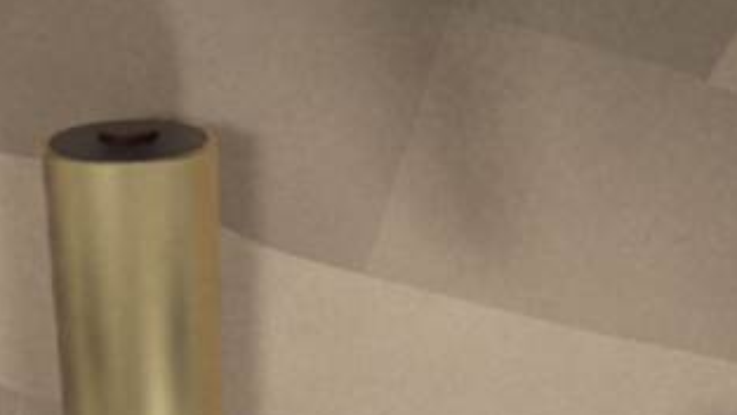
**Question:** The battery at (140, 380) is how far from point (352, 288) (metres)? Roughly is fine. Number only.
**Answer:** 0.03

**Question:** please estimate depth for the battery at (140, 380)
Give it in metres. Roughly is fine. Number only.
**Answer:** 0.12

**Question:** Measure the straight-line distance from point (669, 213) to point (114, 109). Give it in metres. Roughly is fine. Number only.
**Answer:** 0.07

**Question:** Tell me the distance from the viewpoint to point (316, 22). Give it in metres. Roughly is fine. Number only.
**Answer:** 0.13

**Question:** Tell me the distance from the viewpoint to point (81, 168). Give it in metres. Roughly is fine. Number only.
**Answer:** 0.12

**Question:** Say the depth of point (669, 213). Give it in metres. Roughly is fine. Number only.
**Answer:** 0.14

